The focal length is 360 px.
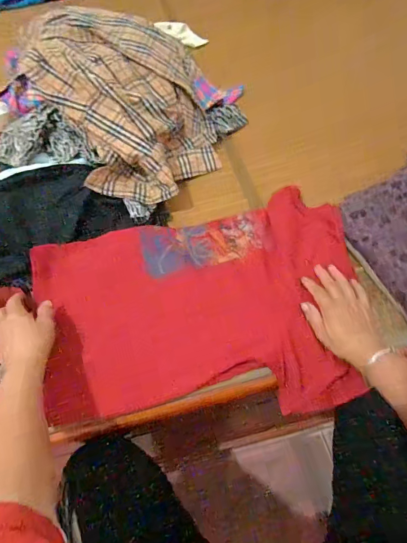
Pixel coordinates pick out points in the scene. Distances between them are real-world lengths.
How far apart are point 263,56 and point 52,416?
1.019 meters

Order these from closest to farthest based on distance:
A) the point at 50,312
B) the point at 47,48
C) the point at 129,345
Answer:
the point at 50,312, the point at 129,345, the point at 47,48

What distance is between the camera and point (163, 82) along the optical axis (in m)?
0.702

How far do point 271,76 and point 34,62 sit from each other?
0.591 metres

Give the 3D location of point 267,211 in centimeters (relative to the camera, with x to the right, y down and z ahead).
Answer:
(11.5, -10.7, 64.2)

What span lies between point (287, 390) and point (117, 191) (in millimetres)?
445

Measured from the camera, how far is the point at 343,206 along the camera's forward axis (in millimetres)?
636

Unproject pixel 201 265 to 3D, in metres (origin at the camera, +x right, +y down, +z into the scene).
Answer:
(-0.004, -0.011, 0.626)

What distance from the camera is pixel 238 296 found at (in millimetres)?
610

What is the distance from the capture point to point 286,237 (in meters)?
0.622

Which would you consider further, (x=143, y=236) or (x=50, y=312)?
(x=143, y=236)

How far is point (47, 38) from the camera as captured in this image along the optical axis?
0.683m

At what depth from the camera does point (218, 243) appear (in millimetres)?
639

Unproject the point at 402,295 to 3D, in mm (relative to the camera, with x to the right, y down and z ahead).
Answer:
(291, 35, 528)

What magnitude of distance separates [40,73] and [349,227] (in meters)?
0.608

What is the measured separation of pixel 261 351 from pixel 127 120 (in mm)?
457

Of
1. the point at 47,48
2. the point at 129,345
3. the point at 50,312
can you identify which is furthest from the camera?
the point at 47,48

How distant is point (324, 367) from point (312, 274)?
14.7 centimetres

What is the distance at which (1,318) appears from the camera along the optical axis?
1.687ft

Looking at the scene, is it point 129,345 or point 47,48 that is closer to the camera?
point 129,345

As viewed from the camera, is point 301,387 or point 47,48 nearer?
point 301,387

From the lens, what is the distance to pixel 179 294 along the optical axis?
61.4cm

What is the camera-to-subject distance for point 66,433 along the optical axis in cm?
51.0
